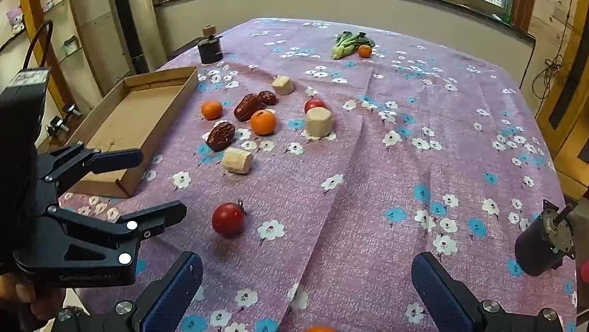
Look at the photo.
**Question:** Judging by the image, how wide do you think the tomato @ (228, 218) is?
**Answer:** In reality, the tomato @ (228, 218) is 3.2 centimeters wide.

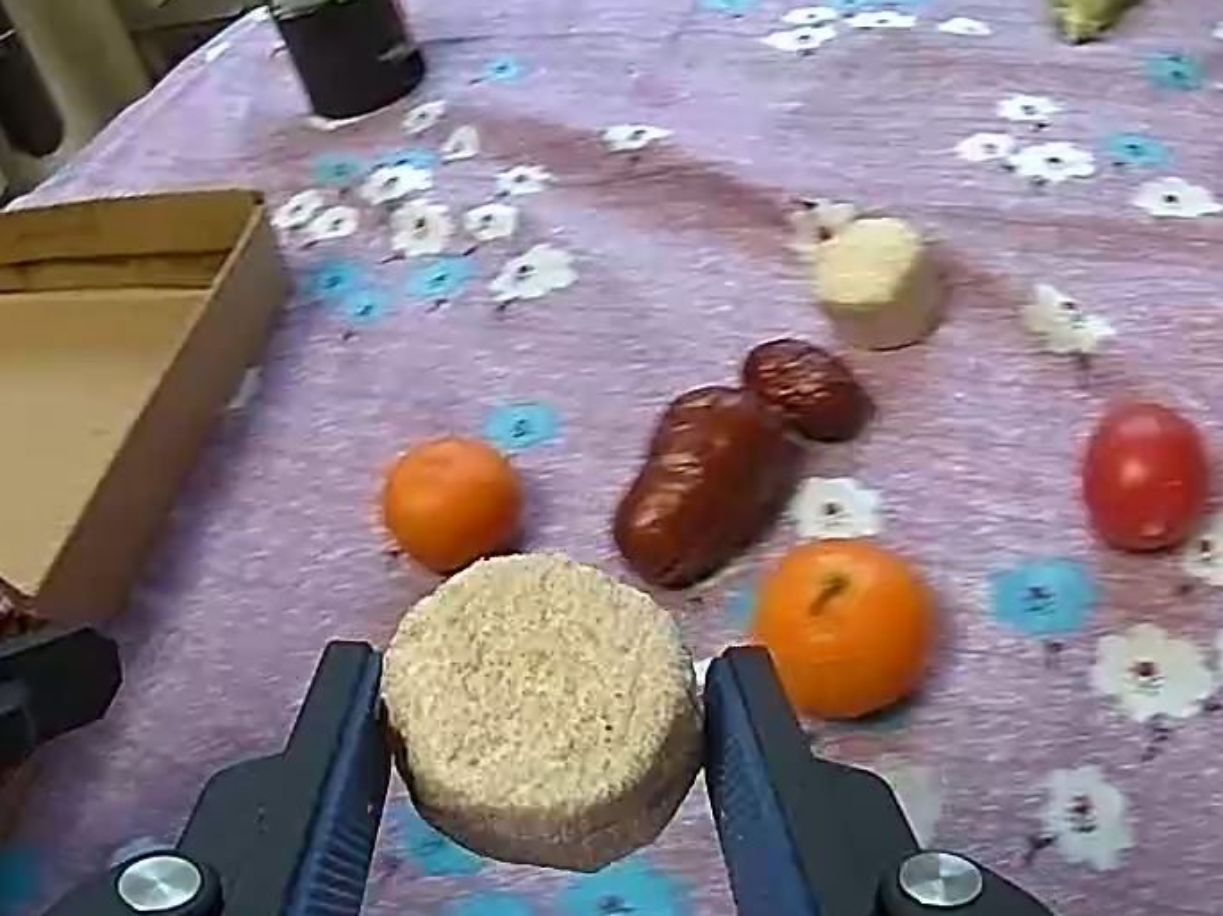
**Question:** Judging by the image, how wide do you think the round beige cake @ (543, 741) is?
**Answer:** In reality, the round beige cake @ (543, 741) is 3.2 centimeters wide.

